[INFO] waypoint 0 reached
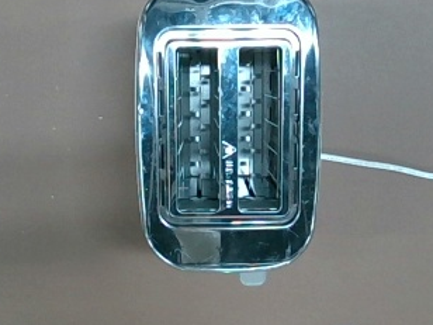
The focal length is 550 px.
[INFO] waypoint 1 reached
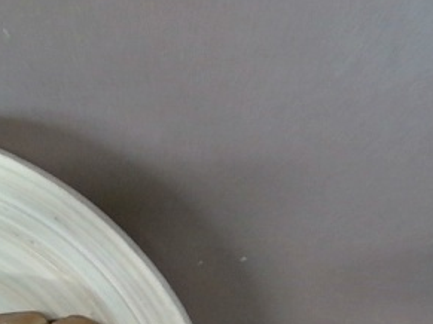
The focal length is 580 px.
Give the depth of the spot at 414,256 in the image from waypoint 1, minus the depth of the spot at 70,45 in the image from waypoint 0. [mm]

-343 mm

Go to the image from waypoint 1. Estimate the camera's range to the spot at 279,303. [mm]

About 278 mm

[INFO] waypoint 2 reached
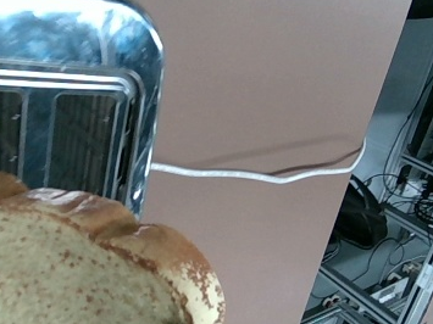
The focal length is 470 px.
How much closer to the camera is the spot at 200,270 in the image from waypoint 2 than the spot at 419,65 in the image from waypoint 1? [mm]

109 mm

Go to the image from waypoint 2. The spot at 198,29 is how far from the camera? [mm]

About 493 mm

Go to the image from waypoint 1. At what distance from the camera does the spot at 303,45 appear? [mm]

About 267 mm

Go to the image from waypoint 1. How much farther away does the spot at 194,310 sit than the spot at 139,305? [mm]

About 37 mm

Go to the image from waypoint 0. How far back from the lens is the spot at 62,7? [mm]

About 604 mm

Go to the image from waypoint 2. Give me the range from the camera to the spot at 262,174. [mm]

About 651 mm

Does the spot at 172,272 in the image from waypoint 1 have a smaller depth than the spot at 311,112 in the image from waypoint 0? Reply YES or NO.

YES

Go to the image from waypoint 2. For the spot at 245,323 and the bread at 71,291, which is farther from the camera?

The spot at 245,323

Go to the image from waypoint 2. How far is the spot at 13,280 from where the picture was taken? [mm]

About 178 mm

